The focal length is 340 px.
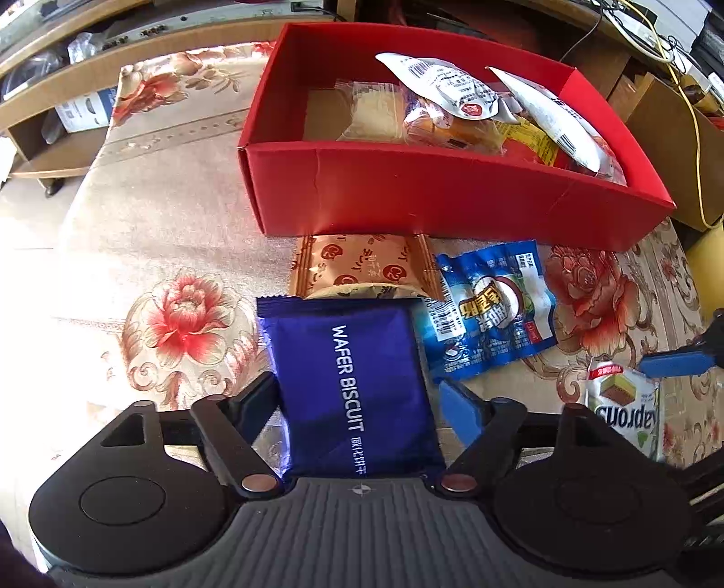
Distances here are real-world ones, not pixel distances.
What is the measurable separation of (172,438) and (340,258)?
0.390 feet

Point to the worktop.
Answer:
[172, 217]

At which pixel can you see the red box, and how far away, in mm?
[430,195], 163 mm

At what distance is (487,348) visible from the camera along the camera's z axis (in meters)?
0.166

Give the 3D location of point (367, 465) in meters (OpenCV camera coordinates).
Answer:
(0.002, 0.066, 0.129)

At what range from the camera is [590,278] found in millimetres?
203

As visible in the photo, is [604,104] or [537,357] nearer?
[537,357]

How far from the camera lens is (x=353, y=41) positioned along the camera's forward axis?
223mm

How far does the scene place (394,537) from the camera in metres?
0.046

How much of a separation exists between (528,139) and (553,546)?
24.3 centimetres

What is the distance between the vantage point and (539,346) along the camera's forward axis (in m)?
0.173

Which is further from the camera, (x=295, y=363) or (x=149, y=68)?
(x=149, y=68)

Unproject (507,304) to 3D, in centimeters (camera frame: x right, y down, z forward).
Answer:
(8.0, 0.0, 17.2)

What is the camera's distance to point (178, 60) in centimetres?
26.8

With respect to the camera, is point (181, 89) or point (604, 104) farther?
point (181, 89)

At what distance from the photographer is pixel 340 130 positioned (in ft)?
0.774

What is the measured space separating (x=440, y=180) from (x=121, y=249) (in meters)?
0.199

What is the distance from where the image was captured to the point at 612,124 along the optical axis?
0.656 feet

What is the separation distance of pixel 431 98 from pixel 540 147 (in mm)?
100
